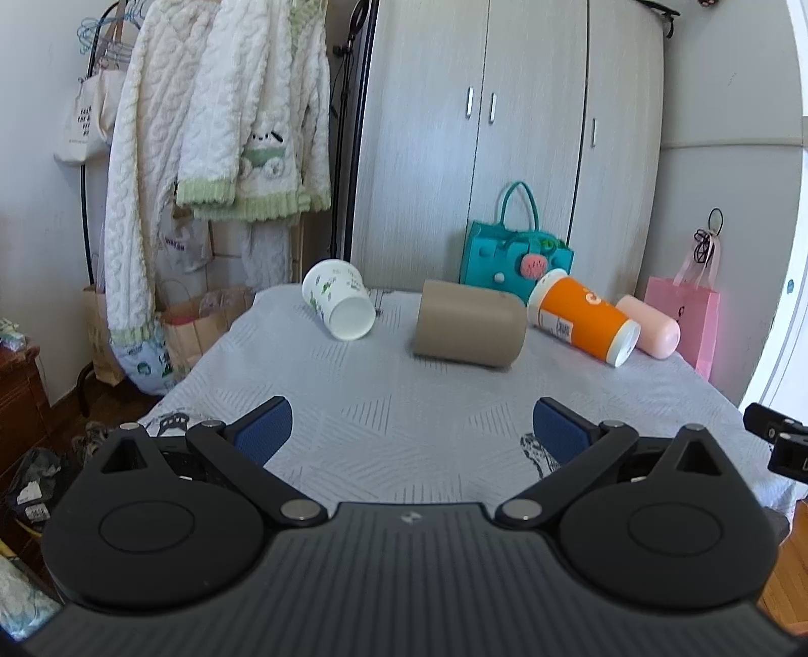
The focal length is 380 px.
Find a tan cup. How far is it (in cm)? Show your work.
Location: (467, 325)
Edge pixels: (418, 316), (524, 334)
Size in pixels = √((524 - 418)² + (334 - 316)²) = 108 px
True size ≈ 10.3 cm
Distance from the camera = focal length · true size / size in pixels = 380 · 10.3 / 108 = 36.2 cm
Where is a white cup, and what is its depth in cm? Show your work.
Location: (335, 290)
Edge pixels: (320, 316), (362, 281)
Size in pixels = √((362 - 320)² + (316 - 281)²) = 55 px
True size ≈ 5.9 cm
Distance from the camera = focal length · true size / size in pixels = 380 · 5.9 / 55 = 40.8 cm
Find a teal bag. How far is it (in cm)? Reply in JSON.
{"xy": [495, 251], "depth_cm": 94.9}
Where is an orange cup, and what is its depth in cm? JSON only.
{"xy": [562, 307], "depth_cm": 43.7}
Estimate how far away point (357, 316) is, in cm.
39.0
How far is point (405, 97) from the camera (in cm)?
96.9
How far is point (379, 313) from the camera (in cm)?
47.2
